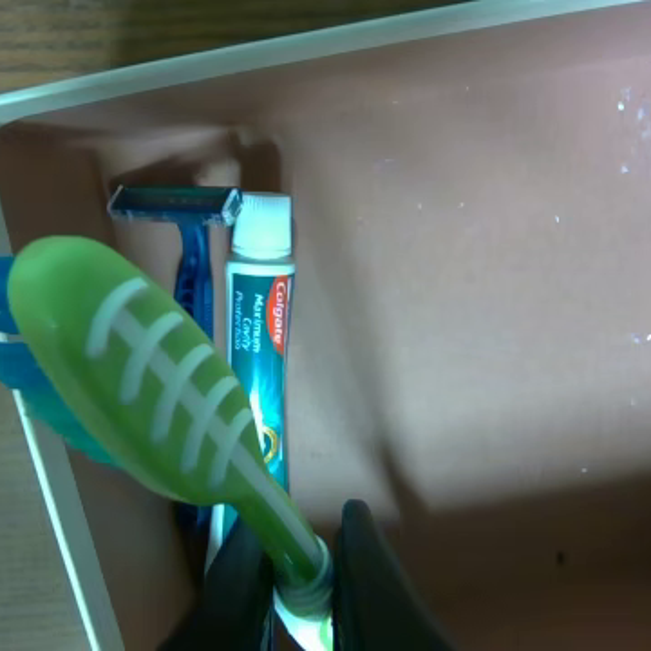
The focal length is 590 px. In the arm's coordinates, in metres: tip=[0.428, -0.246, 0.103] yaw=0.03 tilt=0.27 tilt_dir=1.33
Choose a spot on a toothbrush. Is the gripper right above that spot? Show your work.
Toothbrush: pixel (172, 431)
Going straight down, the gripper lands at: (264, 384)
Gap right in the picture ≈ -0.014 m
Gap up in the picture ≈ 0.026 m (measured in the arm's xy plane; from this camera angle, the point appears below the landing spot)
Picture right, in the arm's axes = (cos(yaw), sin(yaw)) = (cos(0.03), sin(0.03)) = (1.000, 0.030)
Picture up, in the arm's axes = (-sin(yaw), cos(yaw)) = (-0.030, 1.000)
Move = gap right × picture right + gap up × picture up = -0.014 × (1.000, 0.030) + 0.026 × (-0.030, 1.000) = (-0.015, 0.026) m
New position = tip + move = (0.428, -0.246) + (-0.015, 0.026) = (0.413, -0.220) m
Length of the move = √((-0.015)² + 0.026²) = 0.030 m
Lined up (within 0.02 m)? 0.030 ≥ 0.02, so no
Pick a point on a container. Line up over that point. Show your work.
Container: pixel (563, 165)
Going straight down, the gripper lands at: (264, 384)
Gap right in the picture ≈ 0.098 m
Gap up in the picture ≈ 0.067 m
Picture right, in the arm's axes = (cos(yaw), sin(yaw)) = (cos(0.03), sin(0.03)) = (1.000, 0.030)
Picture up, in the arm's axes = (-sin(yaw), cos(yaw)) = (-0.030, 1.000)
Move = gap right × picture right + gap up × picture up = 0.098 × (1.000, 0.030) + 0.067 × (-0.030, 1.000) = (0.096, 0.070) m
New position = tip + move = (0.428, -0.246) + (0.096, 0.070) = (0.524, -0.176) m
Length of the move = √(0.096² + 0.070²) = 0.119 m
Lined up already (within 0.02 m)? 0.119 ≥ 0.02, so no
